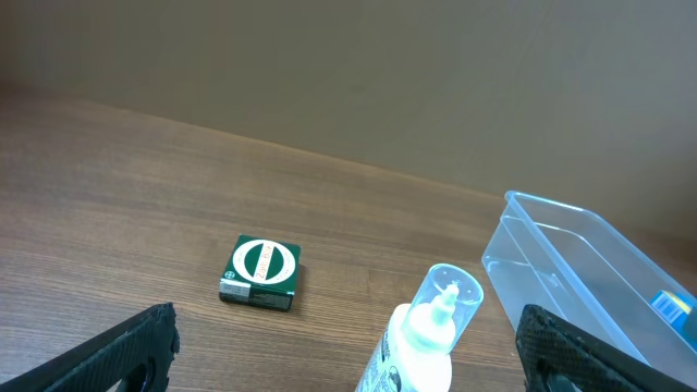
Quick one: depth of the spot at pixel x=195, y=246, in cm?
35.0 cm

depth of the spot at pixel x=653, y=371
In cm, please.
6.1 cm

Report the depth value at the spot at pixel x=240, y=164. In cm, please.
51.3 cm

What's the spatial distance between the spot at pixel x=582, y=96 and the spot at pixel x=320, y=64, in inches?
16.8 in

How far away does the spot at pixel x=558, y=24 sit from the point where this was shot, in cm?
51.6 cm

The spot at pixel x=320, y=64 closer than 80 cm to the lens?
yes

